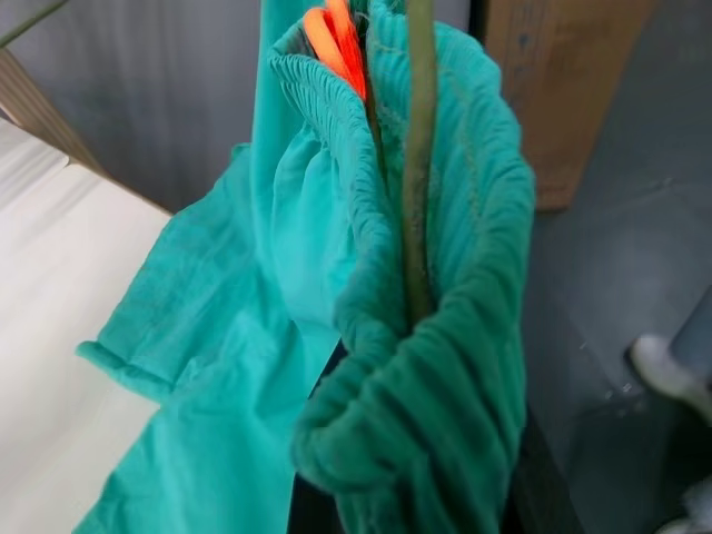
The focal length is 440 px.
[request] the depth at the point at x=101, y=237 in centimetres? Number only.
[reply] 37.9
[request] the depth at the point at x=181, y=405 in centimetres? Number only.
[reply] 23.8
[request] the depth at the point at x=476, y=259 in centimetres? Number only.
[reply] 6.4
[request] the depth at the point at x=30, y=167 in centimetres? Number only.
[reply] 45.3
[request] the depth at the point at x=194, y=362 in centimetres? Number only.
[reply] 27.7
[request] the depth at the point at x=45, y=358 in centimetres? Number only.
[reply] 31.8
[request] Let me know the depth of the point at x=185, y=290. [centimetres] Number only.
[reply] 29.7
[request] Please give distance of the point at x=194, y=362 from the point at x=101, y=237. [centimetres] Number only.
[reply] 17.7
